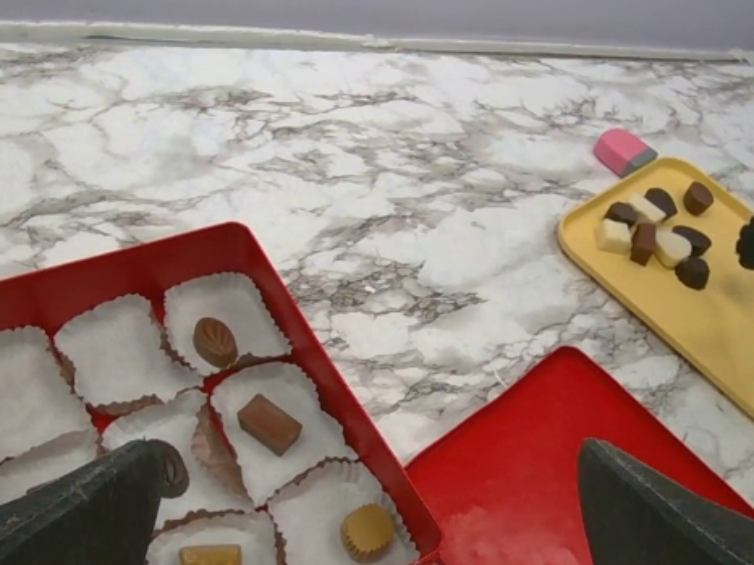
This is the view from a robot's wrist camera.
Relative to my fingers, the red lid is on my right.
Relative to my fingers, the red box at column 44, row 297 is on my left.
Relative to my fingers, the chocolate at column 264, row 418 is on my left.
